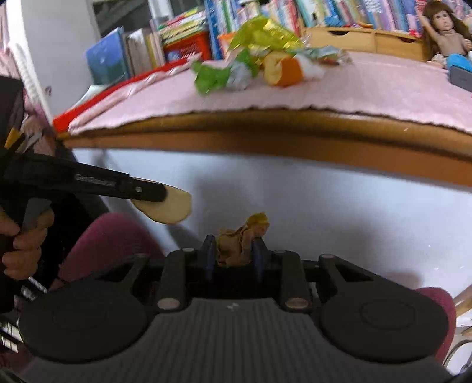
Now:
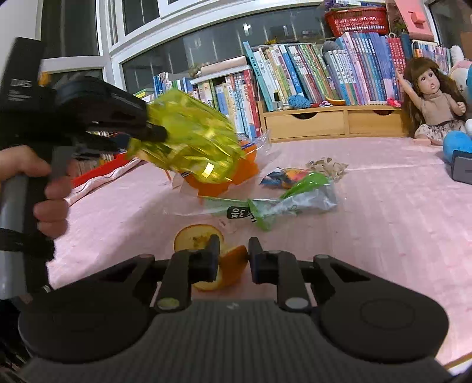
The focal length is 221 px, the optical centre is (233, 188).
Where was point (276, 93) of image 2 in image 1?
[314, 13]
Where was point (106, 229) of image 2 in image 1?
[183, 88]
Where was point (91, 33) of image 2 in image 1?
out of view
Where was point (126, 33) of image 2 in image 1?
out of view
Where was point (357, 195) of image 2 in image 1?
[370, 70]
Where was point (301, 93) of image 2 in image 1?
[335, 16]
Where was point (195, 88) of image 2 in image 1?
[243, 7]
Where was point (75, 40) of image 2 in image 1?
out of view
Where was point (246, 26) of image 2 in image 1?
out of view
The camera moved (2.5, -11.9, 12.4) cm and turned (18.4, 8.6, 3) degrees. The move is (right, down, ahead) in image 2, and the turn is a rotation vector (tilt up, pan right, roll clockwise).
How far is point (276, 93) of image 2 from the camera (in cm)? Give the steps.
In image 1: (314, 13)
Lens distortion: too large to triangulate
Depth ≈ 62.2 cm
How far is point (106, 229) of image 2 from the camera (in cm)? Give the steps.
In image 1: (183, 88)
Lens distortion: too large to triangulate
Depth ≈ 28.3 cm
